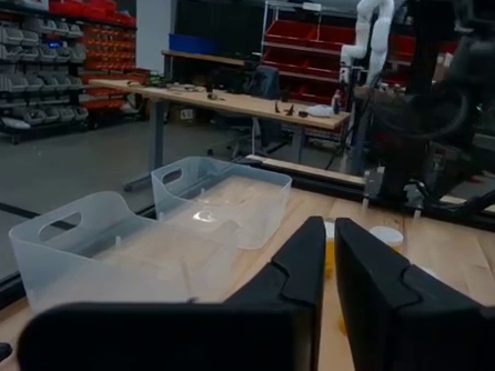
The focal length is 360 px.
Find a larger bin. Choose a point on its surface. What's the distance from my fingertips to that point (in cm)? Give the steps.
Where the fingertips would meet: pixel (334, 237), depth ≈ 11.0 cm
Larger bin: pixel (211, 192), depth ≈ 70.5 cm
Forward = object depth − fingertip depth = 70.5 − 11.0 = 59.5 cm
Right of the fingertips ≈ -18.5 cm
Down from the fingertips ≈ 1.7 cm
Straight-line distance = √(forward² + right² + down²) = √(59.5² + (-18.5)² + 1.7²) = 62.3 cm
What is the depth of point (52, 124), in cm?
363.3
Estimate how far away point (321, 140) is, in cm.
373.7
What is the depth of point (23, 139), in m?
3.421
